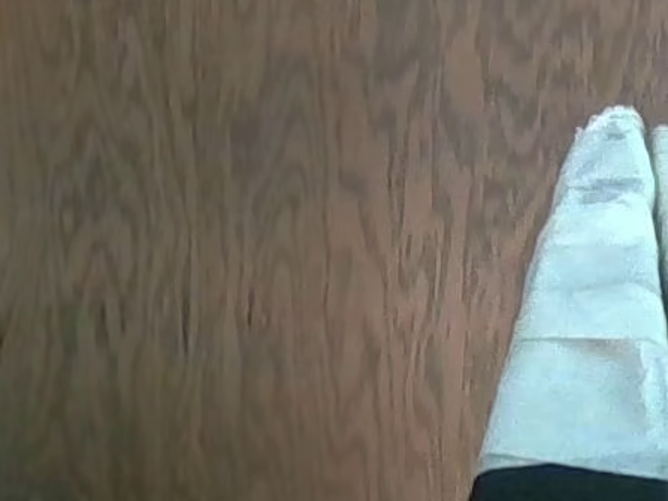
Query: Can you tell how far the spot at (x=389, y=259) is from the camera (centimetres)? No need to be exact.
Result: Somewhere near 58 centimetres.
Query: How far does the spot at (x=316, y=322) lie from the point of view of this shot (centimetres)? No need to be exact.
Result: That's 59 centimetres.
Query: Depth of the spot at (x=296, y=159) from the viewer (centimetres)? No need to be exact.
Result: The depth is 59 centimetres.
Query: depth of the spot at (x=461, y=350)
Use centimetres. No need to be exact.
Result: The depth is 57 centimetres.
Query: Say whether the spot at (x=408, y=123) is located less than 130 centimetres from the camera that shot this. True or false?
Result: True.
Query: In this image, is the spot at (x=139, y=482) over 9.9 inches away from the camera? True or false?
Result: True.
